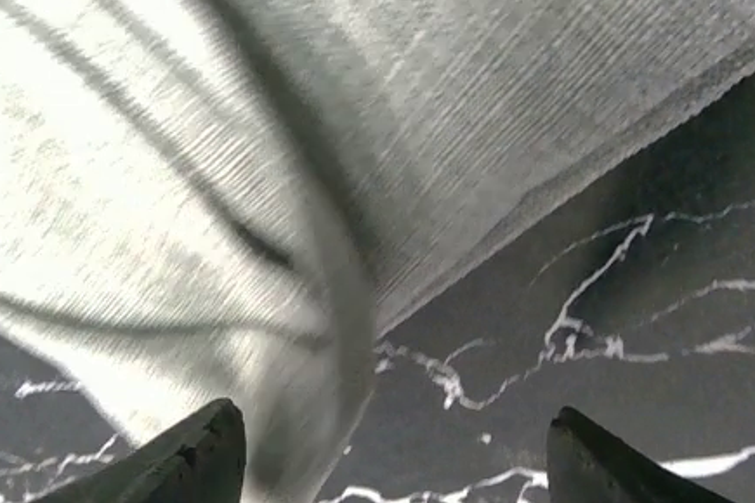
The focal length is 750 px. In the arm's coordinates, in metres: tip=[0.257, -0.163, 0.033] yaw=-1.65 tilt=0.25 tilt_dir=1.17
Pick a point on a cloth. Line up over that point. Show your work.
Cloth: pixel (205, 118)
Spot straight below the gripper: (414, 346)
Offset right in the picture ≈ -0.032 m
Offset up in the picture ≈ 0.059 m
Picture right, in the arm's axes = (cos(yaw), sin(yaw)) = (cos(-1.65), sin(-1.65)) = (-0.079, -0.997)
Picture up, in the arm's axes = (-sin(yaw), cos(yaw)) = (0.997, -0.079)
Move = offset right × picture right + offset up × picture up = -0.032 × (-0.079, -0.997) + 0.059 × (0.997, -0.079) = (0.061, 0.027) m
New position = tip + move = (0.257, -0.163) + (0.061, 0.027) = (0.318, -0.136) m
Length of the move = √(0.061² + 0.027²) = 0.067 m
Lined up to begin with (within 0.02 m)? 0.067 ≥ 0.02, so no
